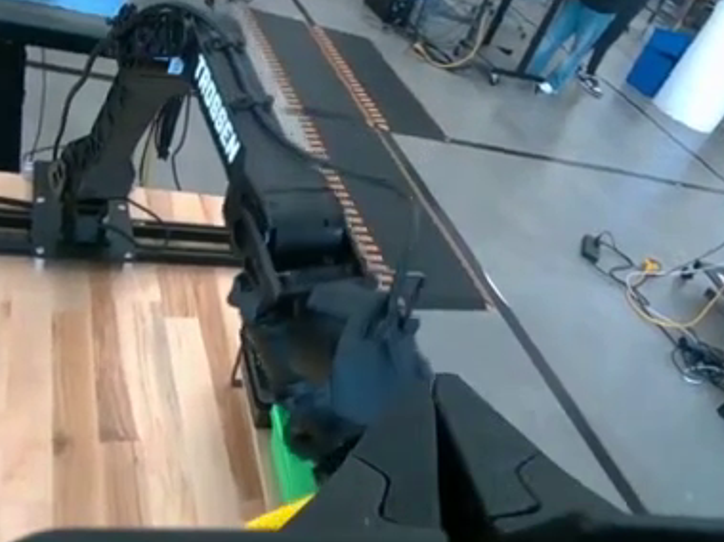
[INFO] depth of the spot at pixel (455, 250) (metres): 3.00
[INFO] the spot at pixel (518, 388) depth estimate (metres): 2.36
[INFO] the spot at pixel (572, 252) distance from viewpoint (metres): 3.43
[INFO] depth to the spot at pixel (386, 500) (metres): 0.06
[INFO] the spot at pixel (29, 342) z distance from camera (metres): 0.70
